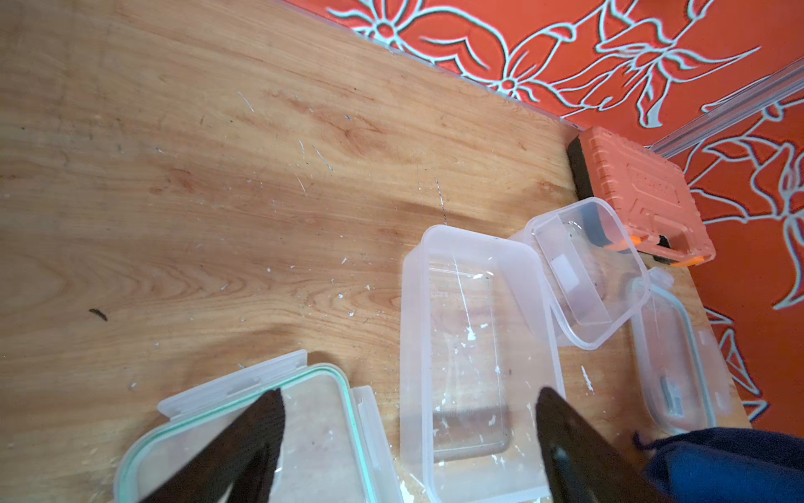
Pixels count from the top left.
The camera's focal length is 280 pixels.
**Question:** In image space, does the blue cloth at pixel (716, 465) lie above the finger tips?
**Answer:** No.

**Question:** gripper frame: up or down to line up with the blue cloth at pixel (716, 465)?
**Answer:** It's down in the gripper's frame.

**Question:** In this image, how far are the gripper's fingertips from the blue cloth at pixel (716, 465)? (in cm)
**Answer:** Around 32.9cm, I'd say.

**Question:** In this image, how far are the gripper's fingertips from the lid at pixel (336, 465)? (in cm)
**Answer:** Around 16.6cm, I'd say.

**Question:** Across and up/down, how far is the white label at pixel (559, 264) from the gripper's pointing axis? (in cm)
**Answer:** The gripper should go 21.5cm right and 11.5cm down.

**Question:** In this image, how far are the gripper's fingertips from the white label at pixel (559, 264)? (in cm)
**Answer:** Around 37.0cm, I'd say.

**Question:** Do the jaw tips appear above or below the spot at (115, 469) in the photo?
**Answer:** The jaw tips appear above the spot at (115, 469) in the photo.

